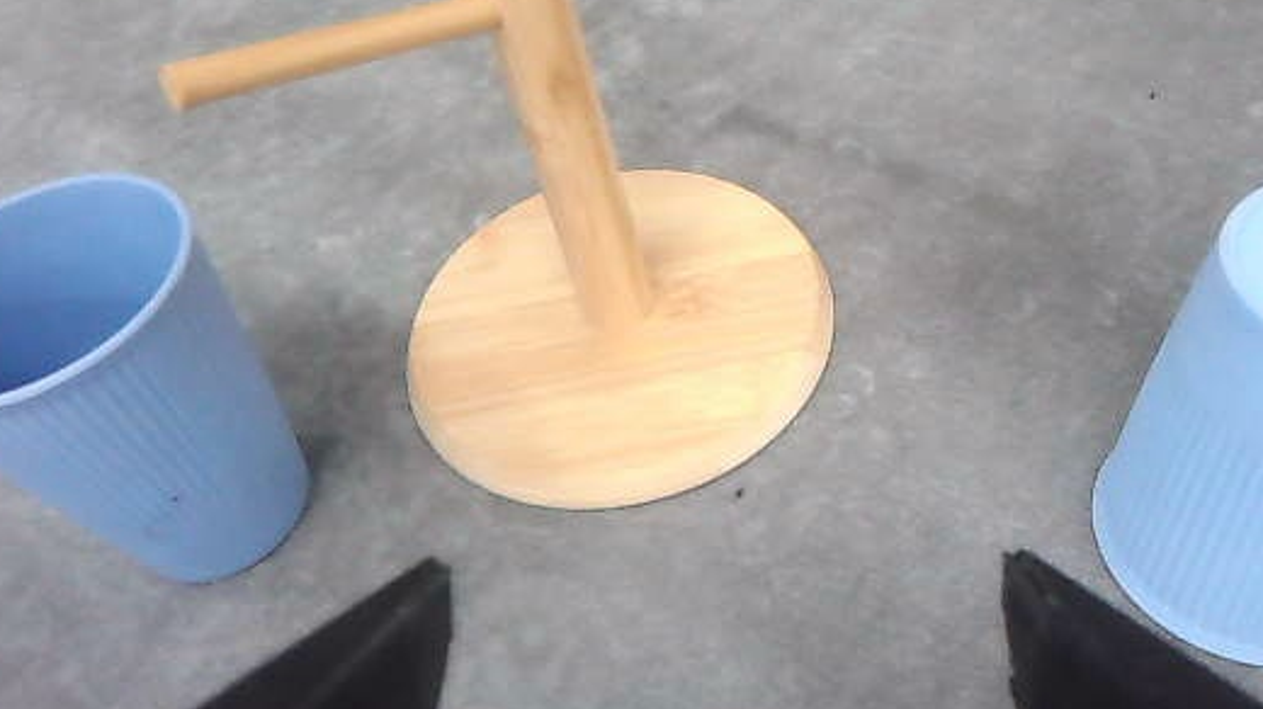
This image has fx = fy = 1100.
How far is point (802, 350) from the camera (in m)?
0.361
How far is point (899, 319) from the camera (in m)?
0.380
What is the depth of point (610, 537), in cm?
33.7
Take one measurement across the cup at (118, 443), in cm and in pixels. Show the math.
Real size ~ 12.1 cm
Opposite edges: (2, 202), (185, 580)
Size in the image = sqrt((185 - 2)**2 + (580 - 202)**2) = 420 px
